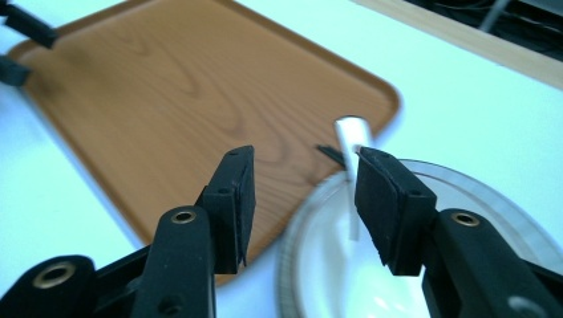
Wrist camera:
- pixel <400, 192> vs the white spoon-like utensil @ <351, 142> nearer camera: pixel <400, 192>
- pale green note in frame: 0
